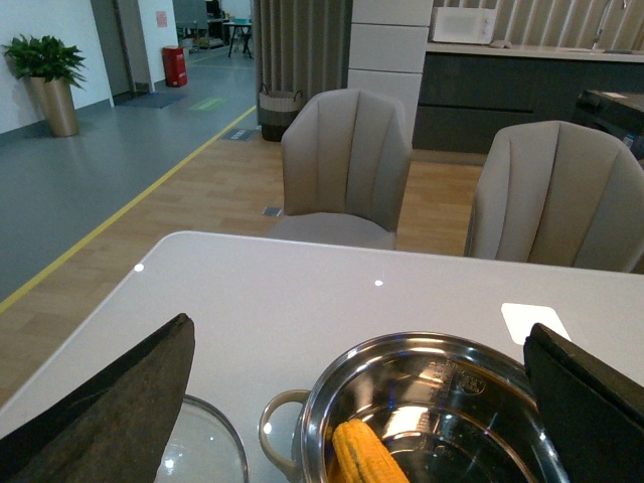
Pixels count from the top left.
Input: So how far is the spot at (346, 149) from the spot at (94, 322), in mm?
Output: 1042
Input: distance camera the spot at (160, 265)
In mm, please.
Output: 760
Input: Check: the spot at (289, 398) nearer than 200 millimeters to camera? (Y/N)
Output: N.
